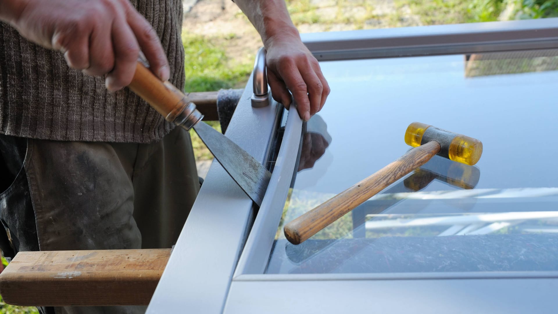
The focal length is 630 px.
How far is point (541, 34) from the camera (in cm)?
103.6
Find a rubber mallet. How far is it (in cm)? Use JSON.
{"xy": [387, 176], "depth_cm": 71.9}
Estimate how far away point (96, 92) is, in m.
0.843
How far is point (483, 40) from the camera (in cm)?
105.1
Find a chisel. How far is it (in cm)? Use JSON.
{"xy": [207, 135], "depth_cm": 67.9}
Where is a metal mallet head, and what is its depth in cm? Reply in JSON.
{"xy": [446, 142], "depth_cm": 77.7}
